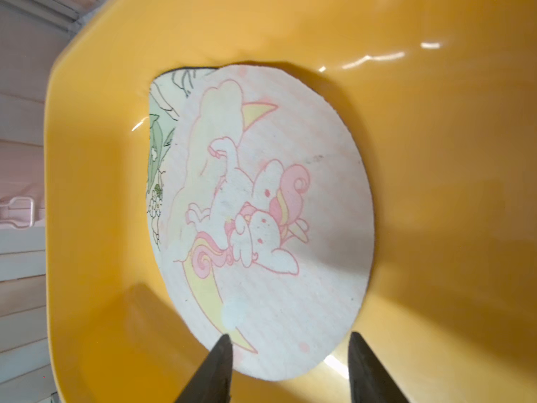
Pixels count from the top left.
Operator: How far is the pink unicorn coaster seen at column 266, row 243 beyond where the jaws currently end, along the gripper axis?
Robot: Roughly 2.0 in ahead of the tips.
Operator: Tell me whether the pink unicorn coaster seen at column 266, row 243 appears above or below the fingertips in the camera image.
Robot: The pink unicorn coaster seen at column 266, row 243 appears above the fingertips in the camera image.
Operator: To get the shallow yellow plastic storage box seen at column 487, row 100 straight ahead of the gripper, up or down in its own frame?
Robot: For pointing at the shallow yellow plastic storage box seen at column 487, row 100, the required vertical shift in the gripper frame is up.
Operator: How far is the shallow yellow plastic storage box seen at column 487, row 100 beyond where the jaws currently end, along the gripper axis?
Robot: Roughly 1.3 in ahead of the tips.
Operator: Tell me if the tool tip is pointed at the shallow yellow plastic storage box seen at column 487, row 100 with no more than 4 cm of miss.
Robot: No.
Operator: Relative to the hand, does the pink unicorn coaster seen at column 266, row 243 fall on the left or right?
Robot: It's left for the pink unicorn coaster seen at column 266, row 243.
